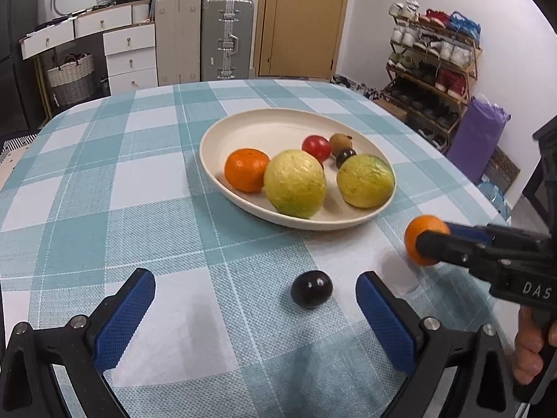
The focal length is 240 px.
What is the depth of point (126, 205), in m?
0.222
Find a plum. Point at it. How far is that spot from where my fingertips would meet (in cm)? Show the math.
Where the fingertips would meet: pixel (254, 263), depth ≈ 13.1 cm
Plum: pixel (311, 288), depth ≈ 15.3 cm
Ahead = object depth - fingertip depth = 15.3 - 13.1 = 2.2 cm
Right of the fingertips ≈ 3.9 cm
Down from the fingertips ≈ 2.5 cm
Straight-line distance = √(ahead² + right² + down²) = √(2.2² + 3.9² + 2.5²) = 5.1 cm
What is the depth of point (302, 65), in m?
2.994
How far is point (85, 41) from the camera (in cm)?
137.4
